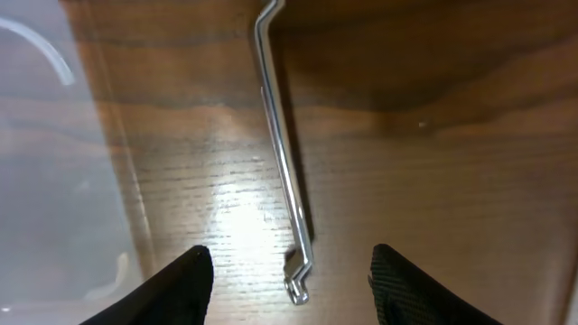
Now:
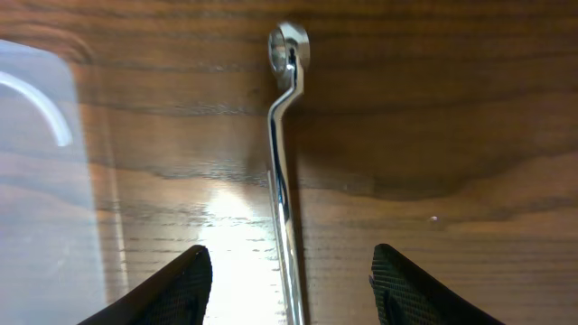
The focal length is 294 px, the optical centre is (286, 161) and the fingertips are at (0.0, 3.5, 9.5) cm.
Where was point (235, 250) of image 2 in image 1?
[239, 172]
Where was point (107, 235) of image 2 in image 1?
[121, 168]
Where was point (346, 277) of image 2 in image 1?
[343, 189]
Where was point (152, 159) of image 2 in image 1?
[151, 91]
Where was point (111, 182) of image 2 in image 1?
[117, 118]
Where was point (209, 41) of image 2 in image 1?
out of view
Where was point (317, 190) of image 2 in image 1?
[309, 108]
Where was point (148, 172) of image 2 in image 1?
[150, 105]
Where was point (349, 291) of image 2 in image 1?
[346, 201]
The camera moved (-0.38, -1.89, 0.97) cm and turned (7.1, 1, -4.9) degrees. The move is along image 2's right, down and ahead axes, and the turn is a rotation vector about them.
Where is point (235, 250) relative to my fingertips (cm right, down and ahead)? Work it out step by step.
Match in image 1: (239, 172)
Lens distortion: small
Corrected for the turn = (239, 172) rotated by (-7.1, -1, 4.9) degrees = (231, 205)
Parallax in y = 205 - 250 = -45 px
Pixels from centre = 205 - 161 = 44 px
Depth = (focal length * move down - pixels from centre * move ahead) / parallax = (294 * (-1.89) - 44 * 0.97) / (-45) = (-555.66 - 42.68) / (-45) = -598.34 / (-45) = 13.3 cm
Right of the camera = (x - centre x) * depth / focal length = (235 - 286) * 13.3 / 294 = -2.3 cm
Down from the camera = (y - centre y) * depth / focal length = (250 - 161) * 13.3 / 294 = 4.0 cm
Offset = (right, down, depth) - fingertips = (-2.3, 4.0, 13.3) - (0.0, 3.5, 9.5) = (-2.3, 0.5, 3.8) cm
Is that point where the fingertips would close? no
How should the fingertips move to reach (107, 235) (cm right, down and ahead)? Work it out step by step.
Match in image 1: (121, 168)
Lens distortion: small
Corrected for the turn = (121, 168) rotated by (-7.1, -1, 4.9) degrees = (111, 190)
Parallax in y = 190 - 235 = -45 px
Pixels from centre = 190 - 161 = 29 px
Depth = (focal length * move down - pixels from centre * move ahead) / parallax = (294 * (-1.89) - 29 * 0.97) / (-45) = (-555.66 - 28.13) / (-45) = -583.79 / (-45) = 13.0 cm
Right of the camera = (x - centre x) * depth / focal length = (107 - 286) * 13.0 / 294 = -7.9 cm
Down from the camera = (y - centre y) * depth / focal length = (235 - 161) * 13.0 / 294 = 3.3 cm
Offset = (right, down, depth) - fingertips = (-7.9, 3.3, 13.0) - (0.0, 3.5, 9.5) = (-7.9, -0.2, 3.5) cm
Is that point where the fingertips would close? no
